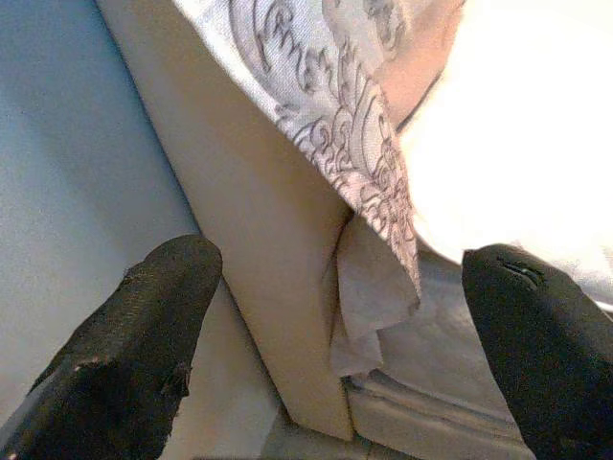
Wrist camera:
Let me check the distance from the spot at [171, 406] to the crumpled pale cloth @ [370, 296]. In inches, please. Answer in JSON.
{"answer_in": 11.9}
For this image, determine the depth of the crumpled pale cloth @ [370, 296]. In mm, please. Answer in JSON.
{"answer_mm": 364}
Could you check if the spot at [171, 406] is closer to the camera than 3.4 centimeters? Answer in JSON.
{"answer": false}
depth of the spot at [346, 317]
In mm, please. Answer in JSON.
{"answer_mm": 398}
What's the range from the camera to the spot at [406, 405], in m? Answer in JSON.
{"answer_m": 0.578}
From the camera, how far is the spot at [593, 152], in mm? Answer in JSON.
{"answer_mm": 416}
